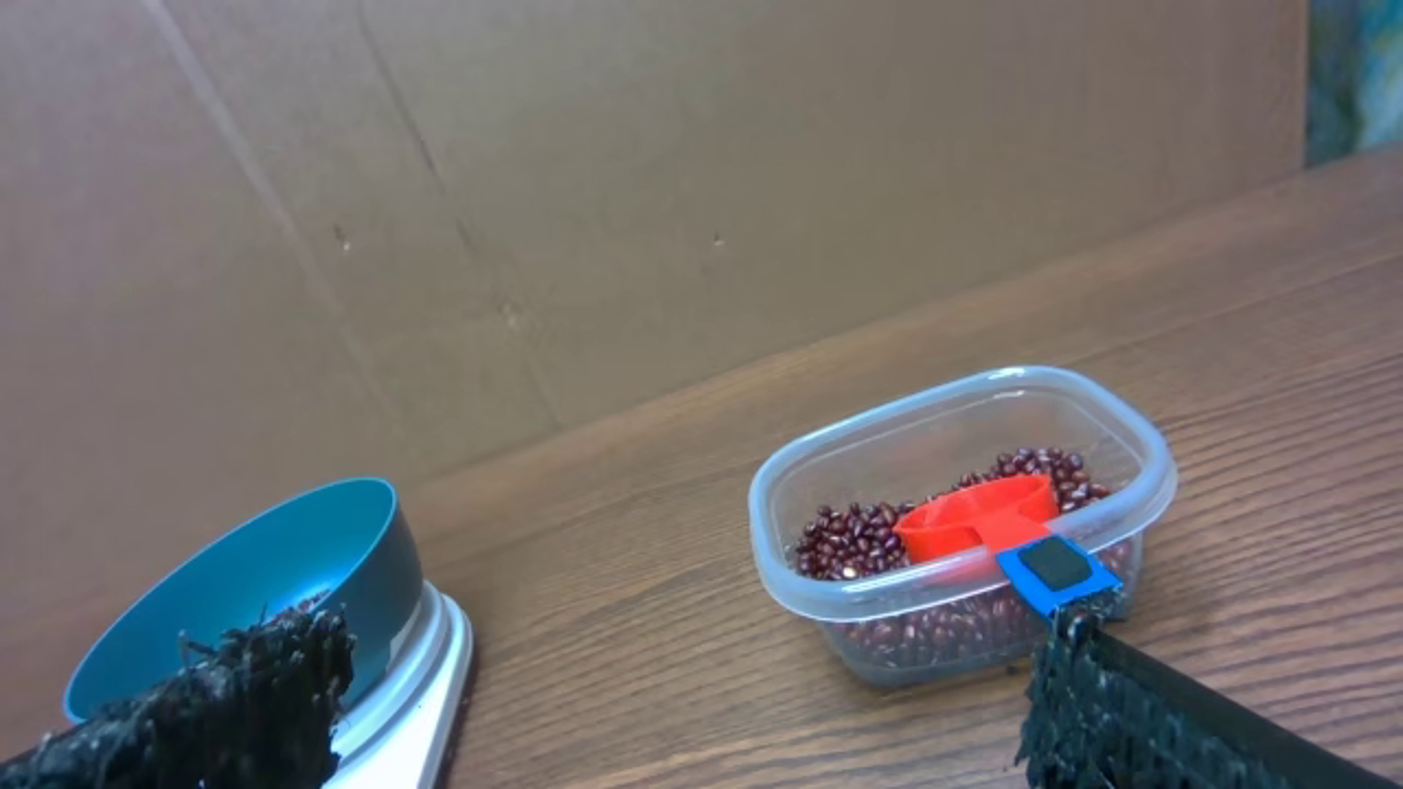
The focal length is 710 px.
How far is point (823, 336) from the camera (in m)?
0.62
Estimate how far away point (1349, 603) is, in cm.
25.5
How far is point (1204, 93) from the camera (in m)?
0.54
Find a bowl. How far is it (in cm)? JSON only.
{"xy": [329, 544], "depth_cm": 44.1}
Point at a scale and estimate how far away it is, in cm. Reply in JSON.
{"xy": [391, 741], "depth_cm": 33.8}
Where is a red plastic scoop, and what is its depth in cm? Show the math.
Location: (996, 513)
Edges: (903, 543), (1055, 499)
Apparent size = sqrt((1055 - 903)^2 + (543 - 499)^2) = 158 px
Real size ≈ 6.2 cm
Distance from the camera = focal length * real size / apparent size = 710 * 6.2 / 158 = 27.9 cm
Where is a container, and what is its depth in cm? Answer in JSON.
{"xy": [932, 621], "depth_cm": 25.6}
